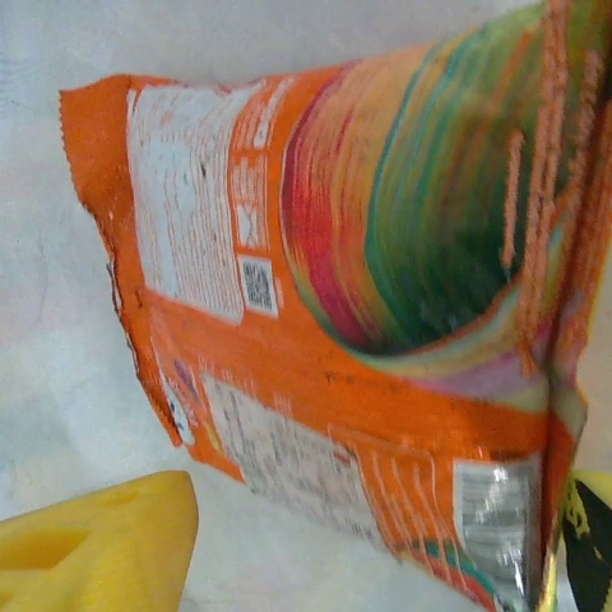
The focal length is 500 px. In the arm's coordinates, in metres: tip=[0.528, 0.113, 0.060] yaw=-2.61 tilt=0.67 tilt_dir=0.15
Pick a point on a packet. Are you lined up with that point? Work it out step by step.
Packet: at (357, 247)
Where the gripper would land if lowered straight down: (397, 478)
Offset right in the image ~ -0.005 m
Offset up in the image ~ 0.046 m
Image right, in the arm's axes = (cos(yaw), sin(yaw)) = (cos(-2.61), sin(-2.61)) = (-0.862, -0.507)
Image up, in the arm's axes = (-sin(yaw), cos(yaw)) = (0.507, -0.862)
Move = offset right * image right + offset up * image up = -0.005 * (-0.862, -0.507) + 0.046 * (0.507, -0.862) = (0.028, -0.037) m
Goal = tip + move = (0.528, 0.113) + (0.028, -0.037) = (0.556, 0.076) m
Length of the move = sqrt(0.028**2 + (-0.037)**2) = 0.046 m
Lined up (within 0.02 m)? 0.046 >= 0.02, so no
